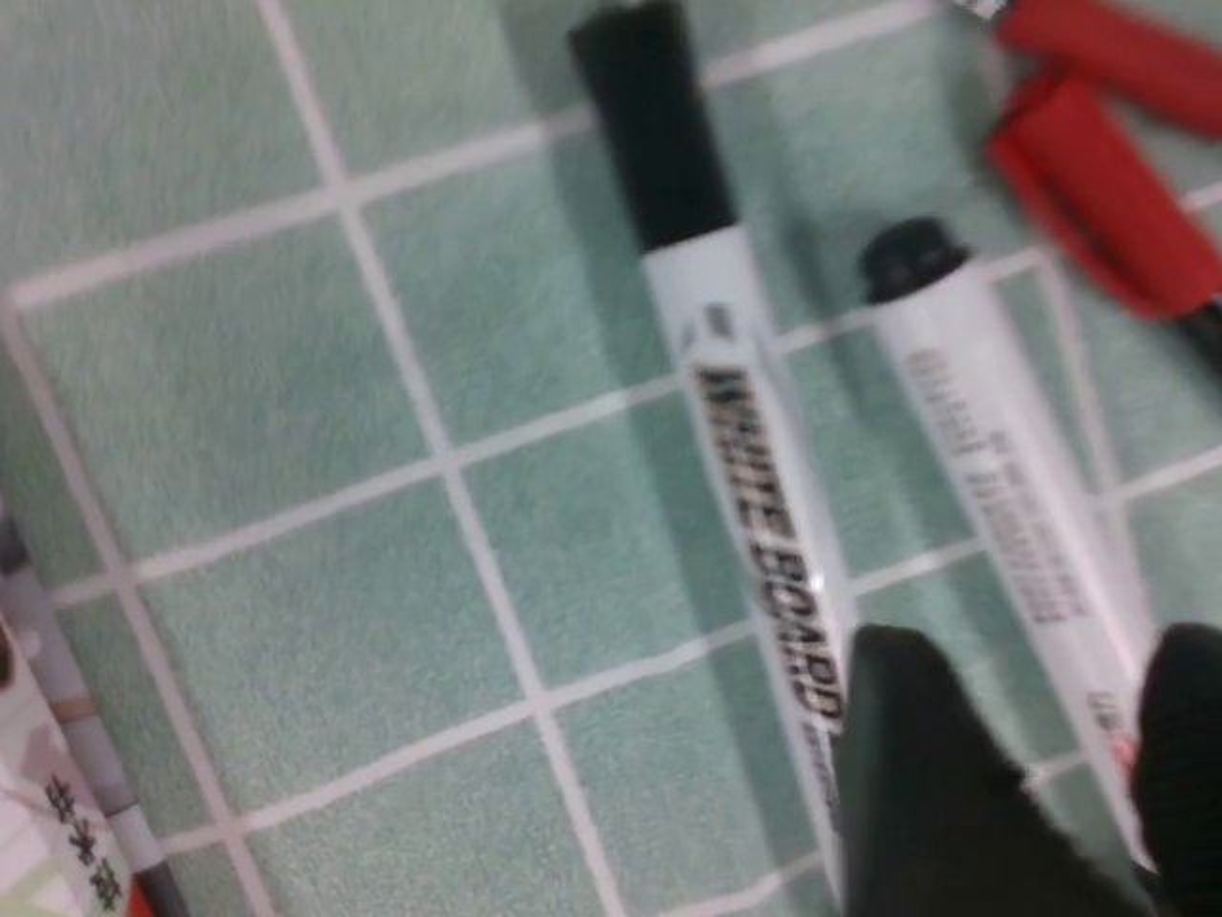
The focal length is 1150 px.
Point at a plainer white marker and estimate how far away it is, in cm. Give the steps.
Position in the image: (1012, 514)
Edge pixels: (992, 560), (1090, 513)
Span in the image = sqrt((1090 - 992)^2 + (560 - 513)^2) = 109 px
True span: about 1.5 cm
Depth = focal length * true span / span in the image = 1150 * 1.5 / 109 = 15.8 cm
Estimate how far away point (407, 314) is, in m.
0.165
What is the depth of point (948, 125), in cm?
17.1
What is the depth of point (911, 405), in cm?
17.6
